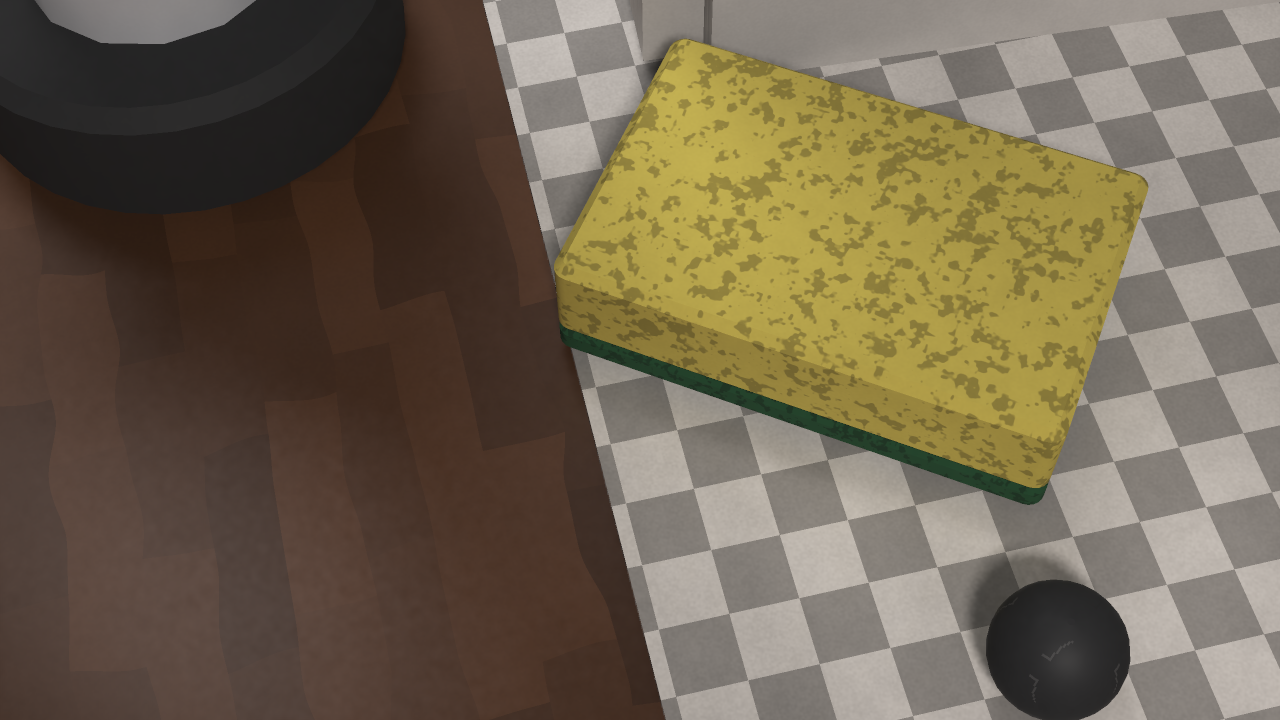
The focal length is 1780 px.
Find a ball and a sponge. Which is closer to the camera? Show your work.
Ball: pixel (1058, 650), depth: about 30.7 cm
Sponge: pixel (851, 266), depth: about 34.7 cm
Depths: 30.7 < 34.7
Closer: ball
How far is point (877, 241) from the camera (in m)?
0.35
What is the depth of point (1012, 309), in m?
0.34
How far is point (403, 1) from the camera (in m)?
0.43
